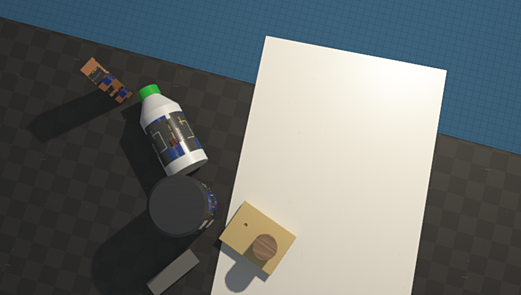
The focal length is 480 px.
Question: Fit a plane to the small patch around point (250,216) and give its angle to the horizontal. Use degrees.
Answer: about 0 degrees

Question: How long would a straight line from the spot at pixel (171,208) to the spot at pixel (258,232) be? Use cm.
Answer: about 14.2 centimetres

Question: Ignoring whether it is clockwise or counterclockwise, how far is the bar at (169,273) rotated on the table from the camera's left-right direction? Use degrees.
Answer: about 39 degrees

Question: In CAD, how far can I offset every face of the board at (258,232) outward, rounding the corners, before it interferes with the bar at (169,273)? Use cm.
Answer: about 4.1 centimetres

